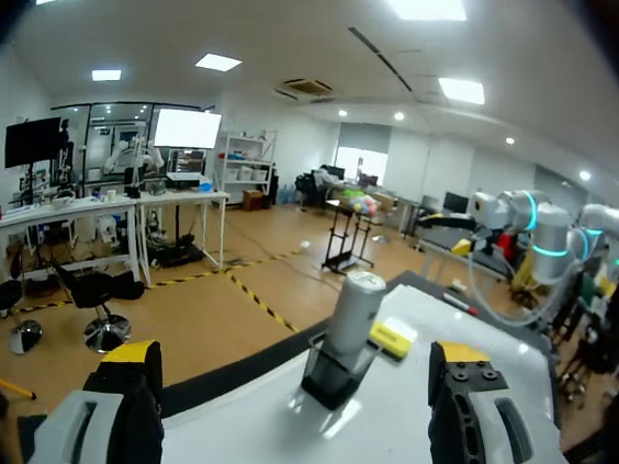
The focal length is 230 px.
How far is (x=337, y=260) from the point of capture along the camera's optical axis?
103.35 inches

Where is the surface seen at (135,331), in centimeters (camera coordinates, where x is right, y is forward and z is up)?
(-112.8, 109.2, -63.6)

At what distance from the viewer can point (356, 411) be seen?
10.14 inches

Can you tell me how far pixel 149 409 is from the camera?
4.6 cm

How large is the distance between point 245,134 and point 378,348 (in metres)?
4.926

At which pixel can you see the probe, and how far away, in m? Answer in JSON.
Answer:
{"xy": [357, 308], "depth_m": 0.231}

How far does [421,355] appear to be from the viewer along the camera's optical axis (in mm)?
390

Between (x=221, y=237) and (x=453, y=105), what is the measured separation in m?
3.864

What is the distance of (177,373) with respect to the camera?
933 mm

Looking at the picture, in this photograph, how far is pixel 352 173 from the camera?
213.58 inches

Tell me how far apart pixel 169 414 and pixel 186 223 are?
3.577 m

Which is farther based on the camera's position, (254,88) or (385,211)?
(254,88)

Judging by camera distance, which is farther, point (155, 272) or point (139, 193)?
point (155, 272)

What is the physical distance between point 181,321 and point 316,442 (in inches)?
58.14

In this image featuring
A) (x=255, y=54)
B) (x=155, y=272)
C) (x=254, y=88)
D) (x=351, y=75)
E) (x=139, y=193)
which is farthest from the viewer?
(x=254, y=88)

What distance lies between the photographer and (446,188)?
4.118 meters

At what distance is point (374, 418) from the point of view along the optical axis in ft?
0.808

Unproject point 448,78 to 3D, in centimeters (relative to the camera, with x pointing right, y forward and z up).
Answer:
(174.7, 203.8, 194.2)
